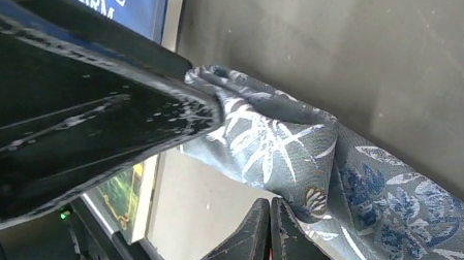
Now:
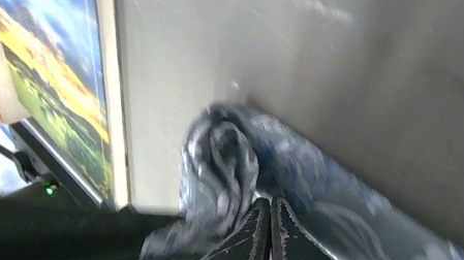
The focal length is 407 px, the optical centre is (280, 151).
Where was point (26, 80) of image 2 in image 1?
hidden
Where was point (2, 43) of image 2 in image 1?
hidden
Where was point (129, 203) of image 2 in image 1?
[144, 238]
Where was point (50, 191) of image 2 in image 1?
[63, 217]
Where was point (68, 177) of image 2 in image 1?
[84, 206]
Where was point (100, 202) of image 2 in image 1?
[113, 234]
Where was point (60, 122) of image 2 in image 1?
hidden
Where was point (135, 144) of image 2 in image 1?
[166, 181]
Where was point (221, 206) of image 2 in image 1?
hidden
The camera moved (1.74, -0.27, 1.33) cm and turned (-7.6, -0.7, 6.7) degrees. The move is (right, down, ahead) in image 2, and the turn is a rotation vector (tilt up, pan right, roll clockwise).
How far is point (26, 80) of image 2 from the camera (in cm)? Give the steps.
Same point in image 1: hidden, so can't triangulate
Estimated depth ≈ 28.9 cm
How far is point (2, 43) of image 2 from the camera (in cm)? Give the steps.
Same point in image 1: hidden, so can't triangulate
Estimated depth ≈ 29.0 cm
